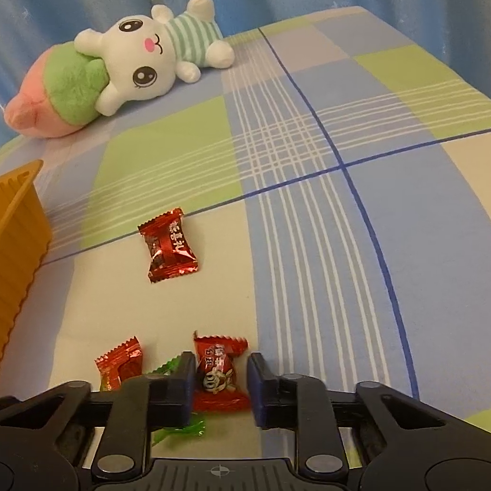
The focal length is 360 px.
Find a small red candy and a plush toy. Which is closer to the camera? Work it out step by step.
Small red candy: at (216, 392), depth ≈ 15.8 cm
Plush toy: at (83, 78), depth ≈ 37.6 cm
Compare the depths: 15.8 < 37.6
Closer to the camera: small red candy
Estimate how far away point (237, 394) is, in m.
0.159
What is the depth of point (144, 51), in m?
0.358
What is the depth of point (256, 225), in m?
0.225
